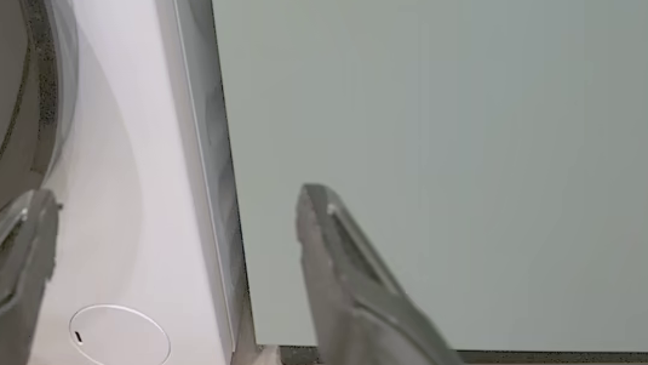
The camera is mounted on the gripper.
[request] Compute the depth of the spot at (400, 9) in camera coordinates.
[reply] 427 millimeters
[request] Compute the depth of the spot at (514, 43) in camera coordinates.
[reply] 449 millimeters
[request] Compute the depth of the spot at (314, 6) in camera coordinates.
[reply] 420 millimeters
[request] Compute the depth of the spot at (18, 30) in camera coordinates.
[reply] 375 millimeters
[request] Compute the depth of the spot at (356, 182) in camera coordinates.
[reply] 514 millimeters
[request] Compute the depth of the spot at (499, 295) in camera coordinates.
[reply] 599 millimeters
